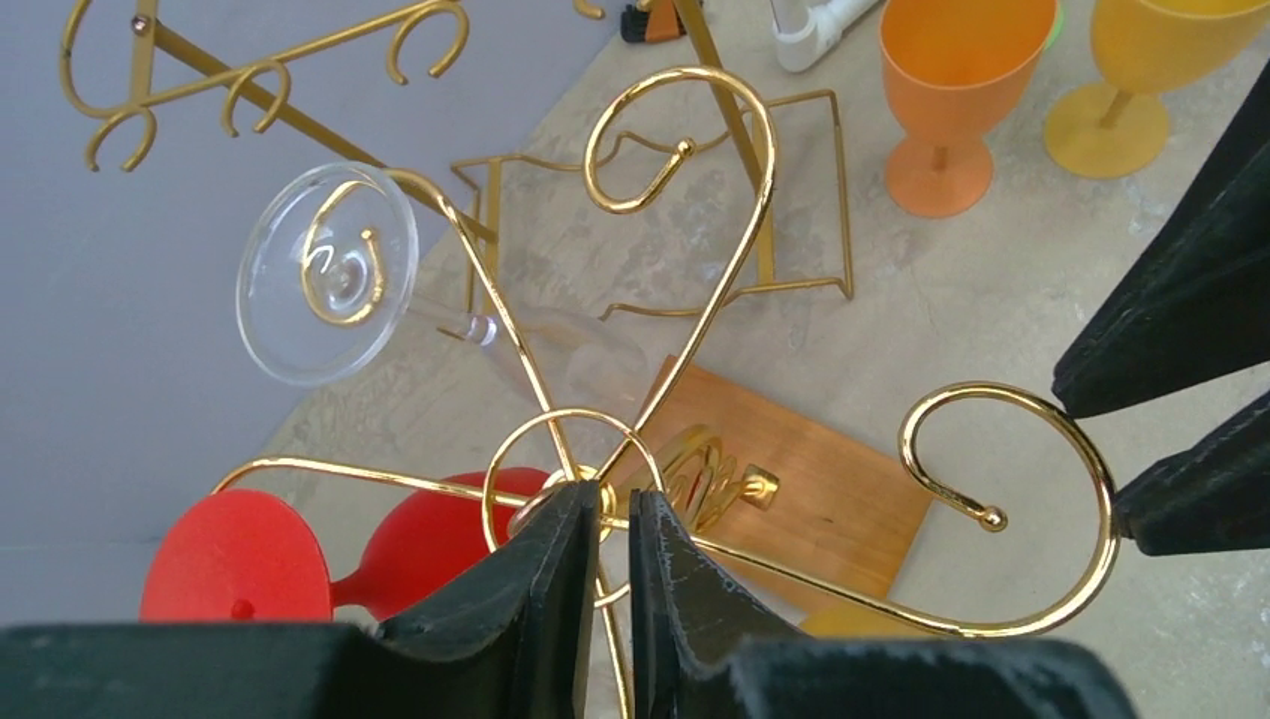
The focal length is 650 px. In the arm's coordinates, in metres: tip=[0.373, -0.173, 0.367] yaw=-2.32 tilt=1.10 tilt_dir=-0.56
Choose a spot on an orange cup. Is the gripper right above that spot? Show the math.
Orange cup: pixel (963, 45)
Spot straight below the gripper: (795, 498)
Offset right in the picture ~ 0.123 m
Offset up in the picture ~ 0.258 m
Picture right, in the arm's axes = (cos(yaw), sin(yaw)) = (cos(-2.32), sin(-2.32)) = (-0.681, -0.732)
Picture up, in the arm's axes = (-sin(yaw), cos(yaw)) = (0.732, -0.681)
Move = offset right * picture right + offset up * picture up = 0.123 * (-0.681, -0.732) + 0.258 * (0.732, -0.681) = (0.105, -0.266) m
New position = tip + move = (0.373, -0.173) + (0.105, -0.266) = (0.478, -0.439) m
Length of the move = sqrt(0.105**2 + (-0.266)**2) = 0.286 m
Lined up (within 0.02 m)? 0.286 >= 0.02, so no
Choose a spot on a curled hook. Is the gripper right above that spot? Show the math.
Curled hook: pixel (253, 71)
Spot straight below the gripper: (795, 498)
Offset right in the picture ~ -0.168 m
Offset up in the picture ~ 0.163 m
Picture right, in the arm's axes = (cos(yaw), sin(yaw)) = (cos(-2.32), sin(-2.32)) = (-0.681, -0.732)
Picture up, in the arm's axes = (-sin(yaw), cos(yaw)) = (0.732, -0.681)
Move = offset right * picture right + offset up * picture up = -0.168 * (-0.681, -0.732) + 0.163 * (0.732, -0.681) = (0.234, 0.012) m
New position = tip + move = (0.373, -0.173) + (0.234, 0.012) = (0.607, -0.161) m
Length of the move = sqrt(0.234**2 + 0.012**2) = 0.234 m
Lined up (within 0.02 m)? 0.234 >= 0.02, so no
